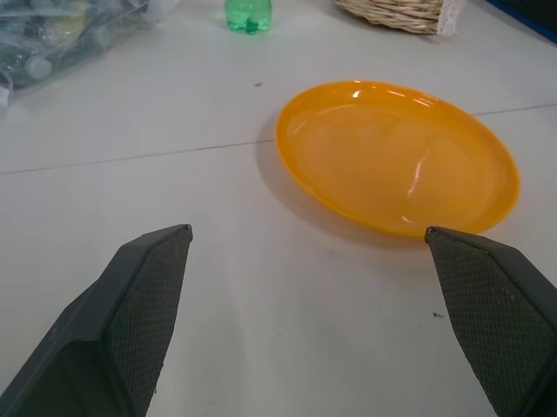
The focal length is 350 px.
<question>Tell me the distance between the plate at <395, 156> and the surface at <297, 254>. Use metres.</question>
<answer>0.133 m</answer>
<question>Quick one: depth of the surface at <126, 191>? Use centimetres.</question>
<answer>25.0 cm</answer>
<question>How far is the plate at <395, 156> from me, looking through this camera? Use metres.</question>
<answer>0.292 m</answer>
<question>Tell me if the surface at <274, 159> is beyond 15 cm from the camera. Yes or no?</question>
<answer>Yes</answer>
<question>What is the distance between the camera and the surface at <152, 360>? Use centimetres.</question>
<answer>7.3 cm</answer>
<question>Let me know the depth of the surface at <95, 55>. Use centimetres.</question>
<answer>37.7 cm</answer>
